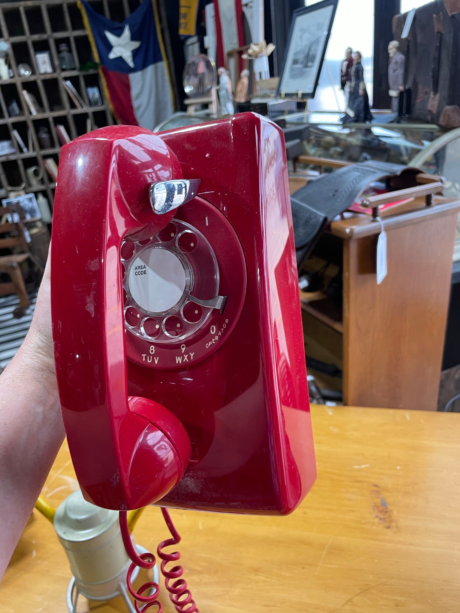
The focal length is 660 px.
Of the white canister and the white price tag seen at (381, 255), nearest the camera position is the white canister.
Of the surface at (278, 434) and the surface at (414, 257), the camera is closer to the surface at (278, 434).
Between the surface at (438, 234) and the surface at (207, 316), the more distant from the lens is the surface at (438, 234).
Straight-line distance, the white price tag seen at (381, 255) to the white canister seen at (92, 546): 83 centimeters.
